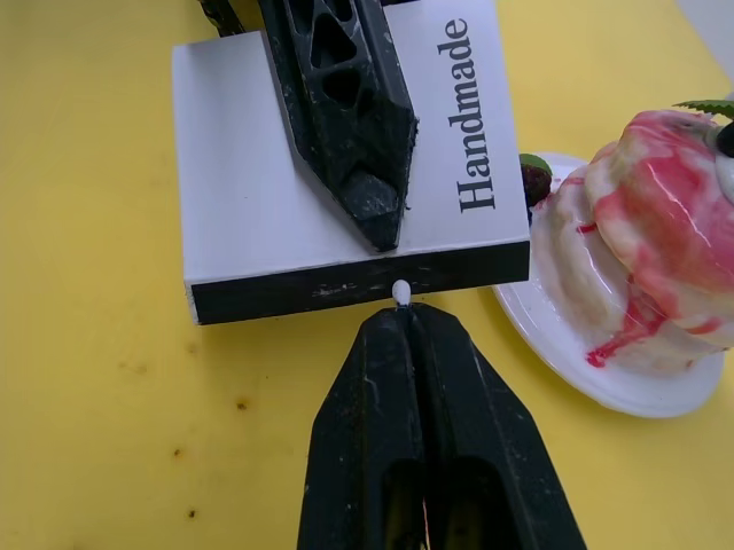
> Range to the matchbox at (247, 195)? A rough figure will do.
approx. 107 mm
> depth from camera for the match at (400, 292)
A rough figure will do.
approx. 106 mm
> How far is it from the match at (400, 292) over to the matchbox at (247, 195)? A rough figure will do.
approx. 44 mm
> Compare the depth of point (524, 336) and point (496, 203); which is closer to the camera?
point (496, 203)
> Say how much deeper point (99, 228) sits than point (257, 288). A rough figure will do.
approx. 25 mm
